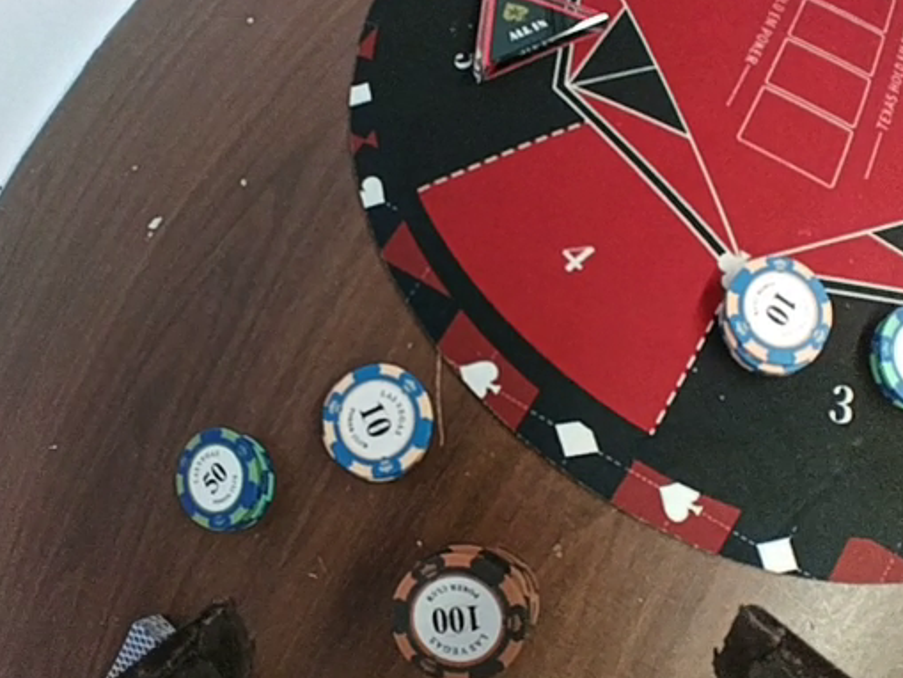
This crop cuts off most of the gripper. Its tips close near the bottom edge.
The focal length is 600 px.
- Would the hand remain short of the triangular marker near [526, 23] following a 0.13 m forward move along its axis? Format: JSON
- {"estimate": true}
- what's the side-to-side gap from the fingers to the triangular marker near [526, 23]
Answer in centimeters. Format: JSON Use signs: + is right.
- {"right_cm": 1.9}
